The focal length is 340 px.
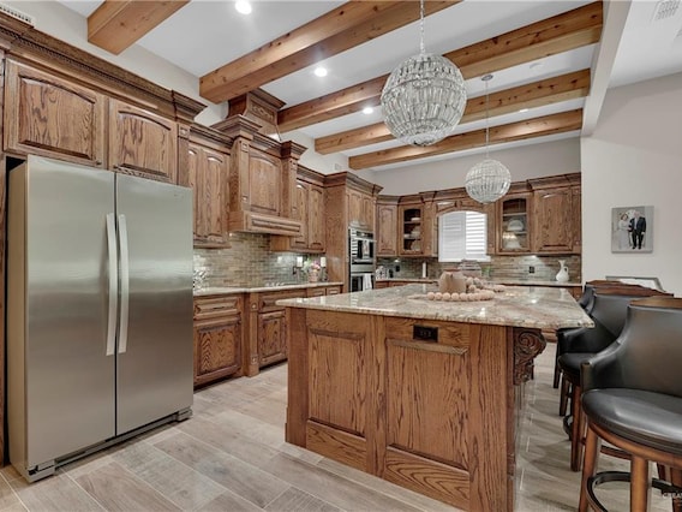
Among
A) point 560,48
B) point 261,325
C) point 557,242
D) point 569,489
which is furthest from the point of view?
point 557,242

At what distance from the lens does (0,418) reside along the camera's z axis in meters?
2.07

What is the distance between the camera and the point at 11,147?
2.12 m

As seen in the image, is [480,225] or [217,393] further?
[480,225]

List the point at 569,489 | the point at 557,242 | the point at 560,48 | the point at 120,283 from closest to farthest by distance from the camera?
the point at 569,489
the point at 120,283
the point at 560,48
the point at 557,242

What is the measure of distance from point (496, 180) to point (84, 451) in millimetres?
4488

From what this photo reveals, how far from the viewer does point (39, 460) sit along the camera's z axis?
194cm

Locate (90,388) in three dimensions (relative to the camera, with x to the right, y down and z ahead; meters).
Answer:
(-1.55, 0.82, 2.15)

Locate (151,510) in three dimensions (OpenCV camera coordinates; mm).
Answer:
(-925, 1244, 1697)

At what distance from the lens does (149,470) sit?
202cm

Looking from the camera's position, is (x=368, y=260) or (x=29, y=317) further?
(x=368, y=260)

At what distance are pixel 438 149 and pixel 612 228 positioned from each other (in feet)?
8.85

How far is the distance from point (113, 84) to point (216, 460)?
274cm

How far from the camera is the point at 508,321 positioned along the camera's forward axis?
4.72ft

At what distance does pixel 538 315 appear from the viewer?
153 cm

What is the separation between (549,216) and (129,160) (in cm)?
575

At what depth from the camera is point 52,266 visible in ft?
6.62

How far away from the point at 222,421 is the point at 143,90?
2689 millimetres

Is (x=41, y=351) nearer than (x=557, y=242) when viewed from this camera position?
Yes

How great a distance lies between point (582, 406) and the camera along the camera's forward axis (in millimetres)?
1424

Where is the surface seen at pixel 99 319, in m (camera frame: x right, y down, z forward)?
(-1.52, 0.40, 2.18)

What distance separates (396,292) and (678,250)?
378 cm

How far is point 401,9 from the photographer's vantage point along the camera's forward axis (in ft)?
8.22
